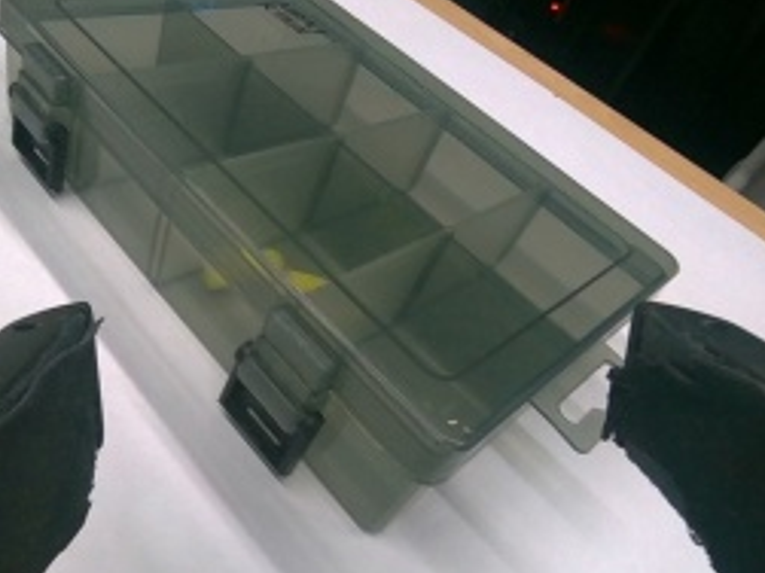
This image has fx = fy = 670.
Q1. Length of the smoky translucent plastic organizer box?
(1) 21.0 cm
(2) 42.4 cm
A1. 1

Q2. depth from camera for the smoky translucent plastic organizer box
(1) 4.6 cm
(2) 2.3 cm
(3) 9.2 cm
(4) 18.2 cm
A2. 4

